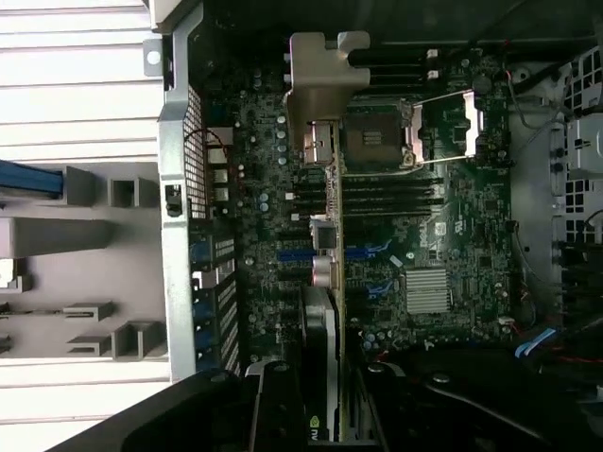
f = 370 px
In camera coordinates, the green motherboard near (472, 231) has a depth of 15.1 inches.
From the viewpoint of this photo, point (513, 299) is 15.2 inches away.
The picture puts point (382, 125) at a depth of 15.0 inches.
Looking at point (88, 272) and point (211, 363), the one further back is point (88, 272).
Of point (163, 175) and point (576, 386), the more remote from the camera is point (576, 386).
